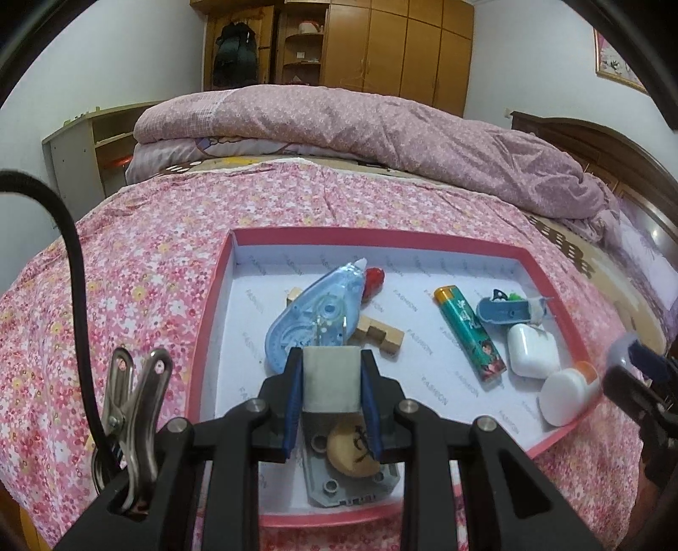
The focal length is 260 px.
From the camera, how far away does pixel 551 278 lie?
0.741ft

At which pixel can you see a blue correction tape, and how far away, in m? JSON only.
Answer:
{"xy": [314, 314], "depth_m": 0.143}

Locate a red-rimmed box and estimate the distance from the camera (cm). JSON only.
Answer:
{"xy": [214, 288], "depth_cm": 14.1}

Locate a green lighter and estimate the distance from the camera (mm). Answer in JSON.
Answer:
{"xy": [468, 335], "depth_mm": 159}

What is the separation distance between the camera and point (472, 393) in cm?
14.0

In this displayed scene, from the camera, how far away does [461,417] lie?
0.13 meters

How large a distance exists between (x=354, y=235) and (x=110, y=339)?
0.20 metres

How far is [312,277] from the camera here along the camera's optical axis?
18.9 centimetres

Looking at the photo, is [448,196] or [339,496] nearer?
[339,496]

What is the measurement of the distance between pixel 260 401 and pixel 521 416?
0.17m

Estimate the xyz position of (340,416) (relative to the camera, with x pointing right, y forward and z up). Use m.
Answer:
(0.006, 0.110, -0.059)

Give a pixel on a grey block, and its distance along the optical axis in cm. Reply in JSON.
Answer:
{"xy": [332, 379], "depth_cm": 10.3}

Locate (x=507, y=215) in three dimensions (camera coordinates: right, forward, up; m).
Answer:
(0.362, 0.419, 0.150)

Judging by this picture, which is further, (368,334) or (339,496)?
(368,334)

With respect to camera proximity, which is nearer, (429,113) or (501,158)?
(501,158)

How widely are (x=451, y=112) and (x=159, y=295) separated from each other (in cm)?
328.1

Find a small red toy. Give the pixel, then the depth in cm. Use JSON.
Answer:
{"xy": [373, 280], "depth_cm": 18.2}

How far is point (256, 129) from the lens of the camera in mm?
534

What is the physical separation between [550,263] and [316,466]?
41.7cm

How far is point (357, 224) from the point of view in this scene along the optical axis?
0.882 feet

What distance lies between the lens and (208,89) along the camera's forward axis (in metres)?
2.23

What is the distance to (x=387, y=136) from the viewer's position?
0.57 metres

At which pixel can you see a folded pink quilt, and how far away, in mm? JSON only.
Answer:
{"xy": [360, 127], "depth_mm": 548}
